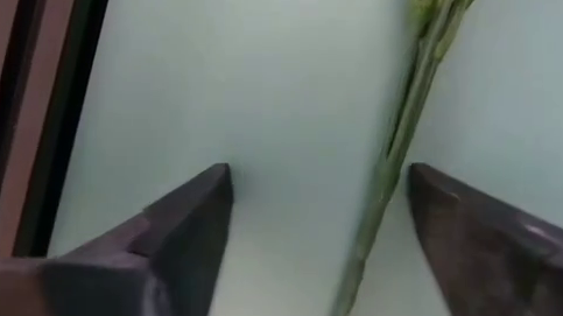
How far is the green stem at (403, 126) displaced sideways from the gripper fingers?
right: 21 mm
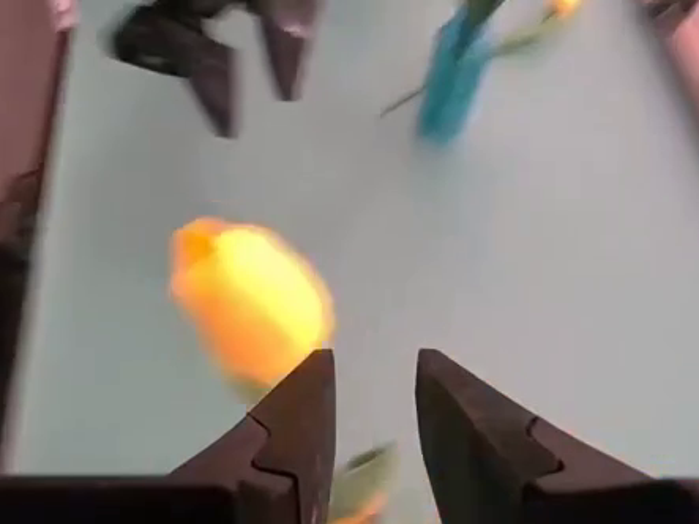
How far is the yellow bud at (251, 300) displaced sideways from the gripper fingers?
left: 30 mm
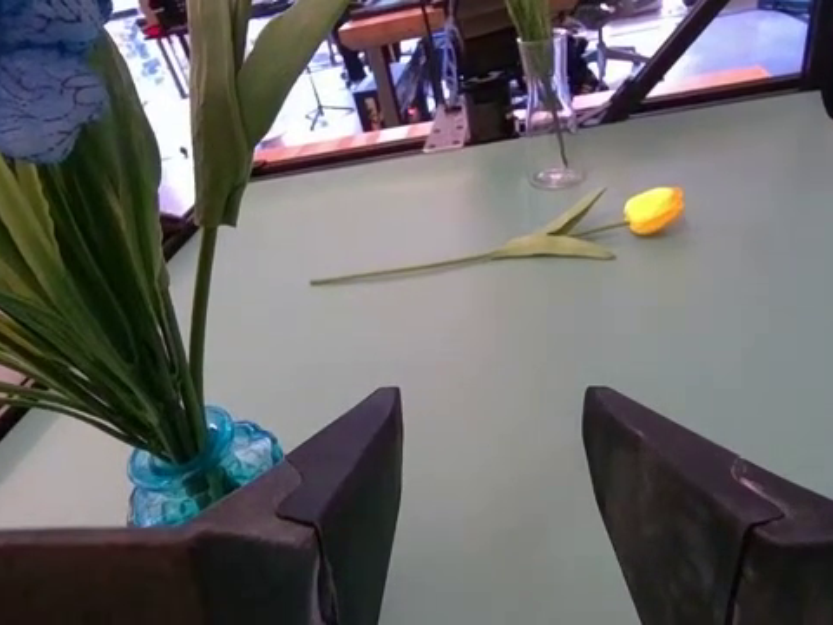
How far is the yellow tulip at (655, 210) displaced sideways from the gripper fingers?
right: 161 mm
